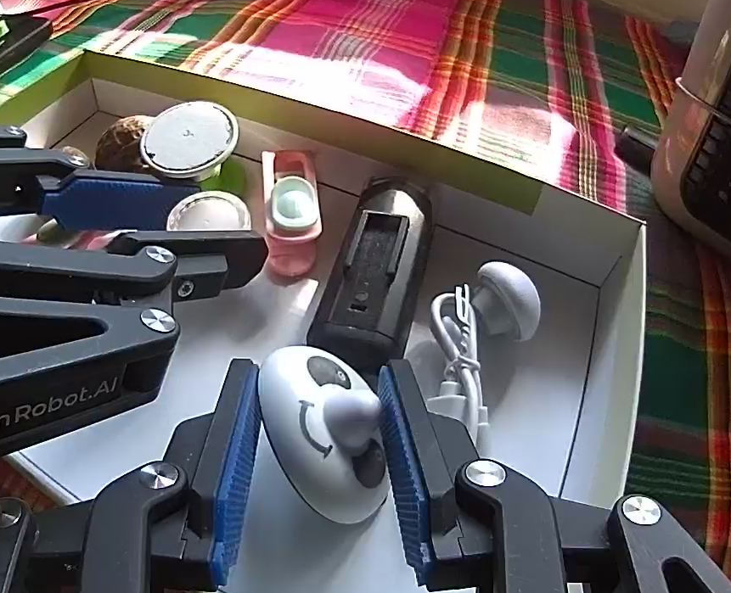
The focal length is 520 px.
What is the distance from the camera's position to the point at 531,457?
14.2 cm

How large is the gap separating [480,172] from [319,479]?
0.11 metres

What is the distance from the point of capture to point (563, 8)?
36.5 centimetres

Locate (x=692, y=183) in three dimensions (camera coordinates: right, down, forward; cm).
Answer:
(13.8, -4.3, 18.4)

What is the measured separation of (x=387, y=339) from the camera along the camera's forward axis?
0.14 m

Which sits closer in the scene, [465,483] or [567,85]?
[465,483]

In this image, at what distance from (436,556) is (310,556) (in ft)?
0.20

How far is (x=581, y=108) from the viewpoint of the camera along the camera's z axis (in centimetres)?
26.4

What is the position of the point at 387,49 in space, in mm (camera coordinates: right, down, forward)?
(15, -140, 275)

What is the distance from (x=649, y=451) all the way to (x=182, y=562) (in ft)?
0.47

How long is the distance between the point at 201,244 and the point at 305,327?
0.04 meters

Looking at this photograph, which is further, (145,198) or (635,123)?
(635,123)

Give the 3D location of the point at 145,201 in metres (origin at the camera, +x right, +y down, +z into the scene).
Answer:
(-0.069, -0.029, 0.153)

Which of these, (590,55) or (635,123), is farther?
(590,55)

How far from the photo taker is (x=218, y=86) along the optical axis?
0.596ft

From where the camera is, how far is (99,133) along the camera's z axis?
0.680ft

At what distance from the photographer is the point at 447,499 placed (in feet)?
0.26

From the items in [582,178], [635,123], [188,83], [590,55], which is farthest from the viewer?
[590,55]

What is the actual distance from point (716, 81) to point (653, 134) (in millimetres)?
111

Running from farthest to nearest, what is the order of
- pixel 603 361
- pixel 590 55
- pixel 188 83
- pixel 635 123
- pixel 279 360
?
pixel 590 55, pixel 635 123, pixel 188 83, pixel 603 361, pixel 279 360

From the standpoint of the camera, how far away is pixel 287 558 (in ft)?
0.40

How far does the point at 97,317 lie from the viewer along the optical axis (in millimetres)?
85

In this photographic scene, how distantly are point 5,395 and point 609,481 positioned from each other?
123 mm
